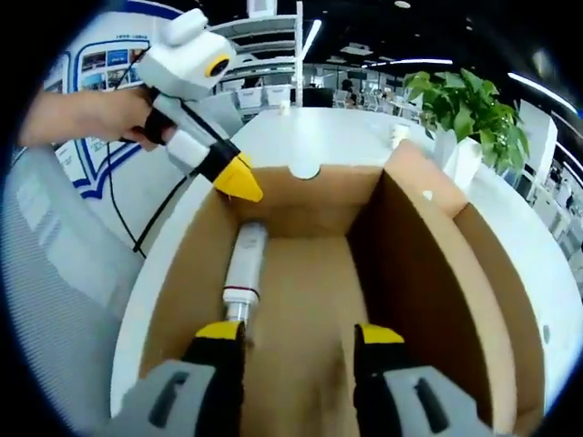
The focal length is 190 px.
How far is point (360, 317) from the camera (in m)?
0.15
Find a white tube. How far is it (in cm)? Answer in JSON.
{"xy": [243, 264], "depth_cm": 16.3}
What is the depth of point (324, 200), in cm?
18.5
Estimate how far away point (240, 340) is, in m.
0.09
